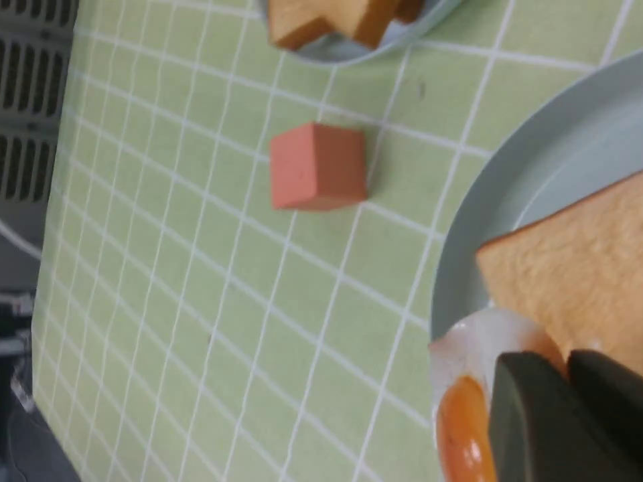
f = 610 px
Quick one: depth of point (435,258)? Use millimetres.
277 millimetres
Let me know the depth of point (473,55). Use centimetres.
26.7 centimetres
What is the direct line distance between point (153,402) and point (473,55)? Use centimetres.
34.9 centimetres
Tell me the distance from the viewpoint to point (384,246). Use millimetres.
300 millimetres
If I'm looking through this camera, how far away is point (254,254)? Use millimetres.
379 millimetres
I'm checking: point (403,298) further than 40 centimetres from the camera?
no
